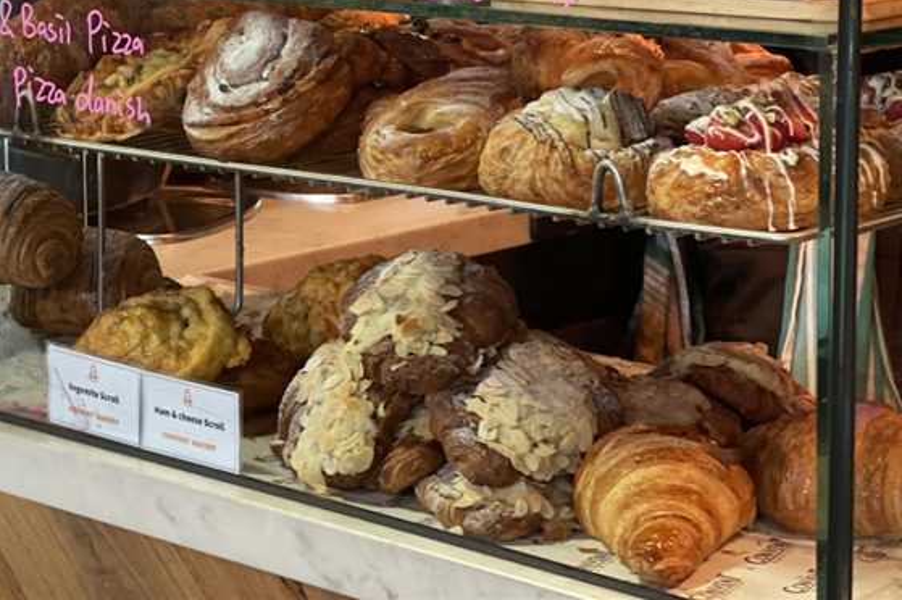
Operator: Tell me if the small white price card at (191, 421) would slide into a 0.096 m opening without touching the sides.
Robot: yes
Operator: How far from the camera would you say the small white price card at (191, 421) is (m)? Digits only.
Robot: 2.17
